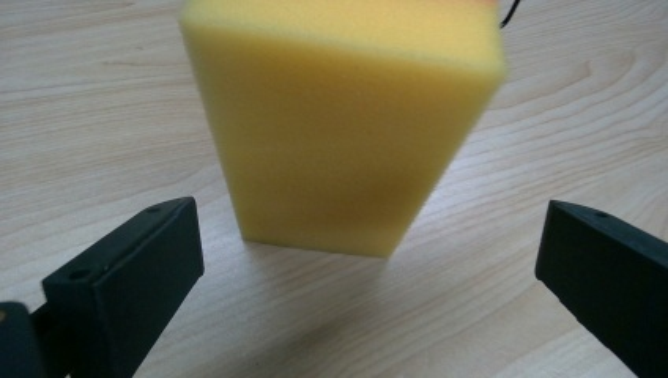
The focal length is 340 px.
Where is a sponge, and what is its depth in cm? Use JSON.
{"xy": [347, 125], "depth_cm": 8.8}
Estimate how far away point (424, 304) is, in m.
0.153
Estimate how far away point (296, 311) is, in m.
0.145
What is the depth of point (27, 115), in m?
0.180
